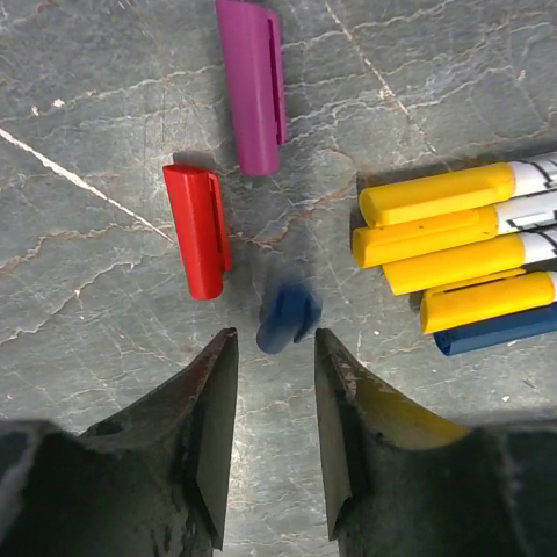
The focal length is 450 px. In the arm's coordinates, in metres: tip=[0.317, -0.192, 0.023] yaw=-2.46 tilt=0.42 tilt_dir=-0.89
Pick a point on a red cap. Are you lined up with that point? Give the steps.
Red cap: at (194, 186)
Spot straight below the gripper: (275, 329)
Error right in the image ≈ -0.020 m
Error up in the image ≈ 0.051 m
Image right, in the arm's axes = (cos(yaw), sin(yaw)) = (cos(-2.46), sin(-2.46)) = (-0.777, -0.630)
Image up, in the arm's axes = (-sin(yaw), cos(yaw)) = (0.630, -0.777)
Move = error right * image right + error up * image up = -0.020 * (-0.777, -0.630) + 0.051 * (0.630, -0.777) = (0.048, -0.027) m
Goal = tip + move = (0.317, -0.192) + (0.048, -0.027) = (0.365, -0.219) m
Length of the move = sqrt(0.048^2 + (-0.027)^2) = 0.055 m
Lined up (within 0.02 m)? 0.055 >= 0.02, so no
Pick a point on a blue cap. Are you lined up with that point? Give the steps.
Blue cap: at (526, 324)
Spot straight below the gripper: (275, 329)
Error right in the image ≈ 0.082 m
Error up in the image ≈ 0.004 m
Image right, in the arm's axes = (cos(yaw), sin(yaw)) = (cos(-2.46), sin(-2.46)) = (-0.777, -0.630)
Image up, in the arm's axes = (-sin(yaw), cos(yaw)) = (0.630, -0.777)
Move = error right * image right + error up * image up = 0.082 * (-0.777, -0.630) + 0.004 * (0.630, -0.777) = (-0.061, -0.055) m
Goal = tip + move = (0.317, -0.192) + (-0.061, -0.055) = (0.256, -0.247) m
Length of the move = sqrt((-0.061)^2 + (-0.055)^2) = 0.082 m
Lined up (within 0.02 m)? 0.082 >= 0.02, so no
